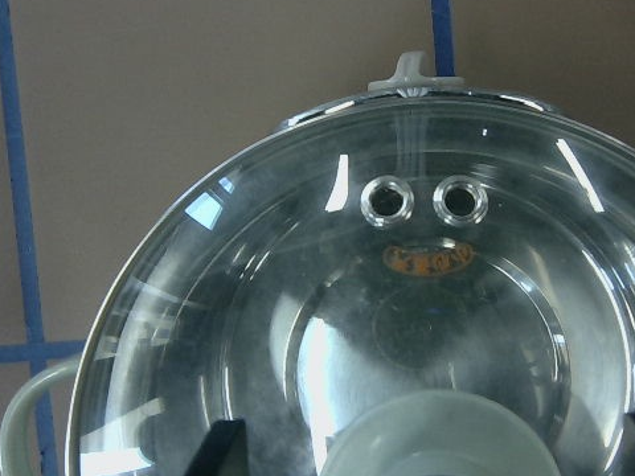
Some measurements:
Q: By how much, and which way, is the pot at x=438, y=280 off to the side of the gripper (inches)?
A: Right: 0.4 in.
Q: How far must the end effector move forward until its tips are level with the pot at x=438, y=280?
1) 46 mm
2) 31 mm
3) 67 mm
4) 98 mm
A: 4
